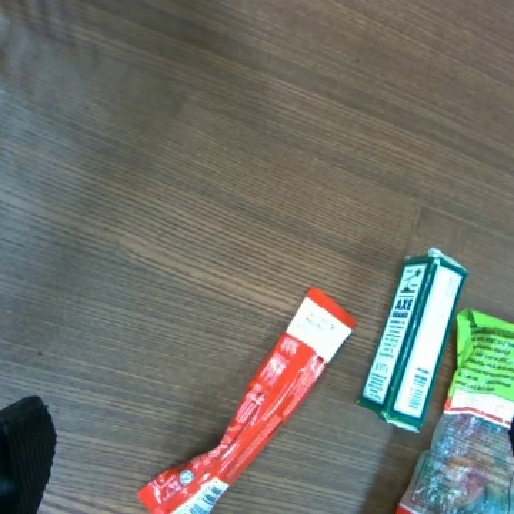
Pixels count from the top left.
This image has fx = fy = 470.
Do you know how far the fingertips are from the green box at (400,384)?
Answer: ~0.169 m.
